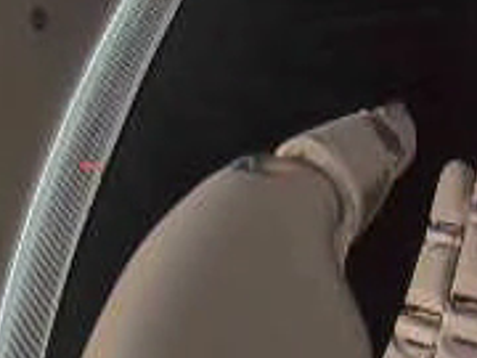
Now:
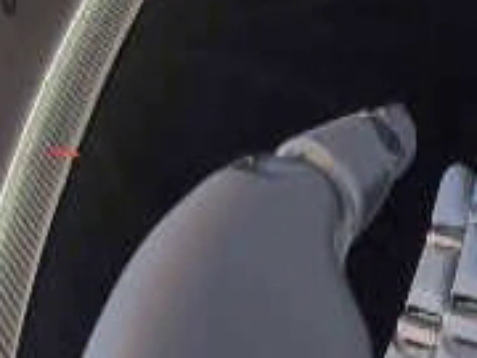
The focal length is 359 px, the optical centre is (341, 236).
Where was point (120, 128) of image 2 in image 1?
[149, 144]
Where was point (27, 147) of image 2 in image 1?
[56, 160]
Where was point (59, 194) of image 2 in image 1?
[88, 208]
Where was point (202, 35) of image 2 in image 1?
[232, 54]
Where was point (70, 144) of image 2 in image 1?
[99, 158]
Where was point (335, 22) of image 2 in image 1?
[366, 44]
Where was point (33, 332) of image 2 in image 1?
[59, 343]
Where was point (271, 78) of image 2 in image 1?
[302, 99]
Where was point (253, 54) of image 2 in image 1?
[283, 74]
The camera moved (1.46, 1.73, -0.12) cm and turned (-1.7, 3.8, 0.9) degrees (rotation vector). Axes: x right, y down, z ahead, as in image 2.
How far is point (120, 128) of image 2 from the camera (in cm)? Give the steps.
Match in image 1: (149, 144)
Lens distortion: too large to triangulate
Estimated depth ≈ 99.1 cm
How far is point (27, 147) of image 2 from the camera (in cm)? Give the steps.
Match in image 1: (56, 160)
Lens distortion: too large to triangulate
Estimated depth ≈ 90.2 cm
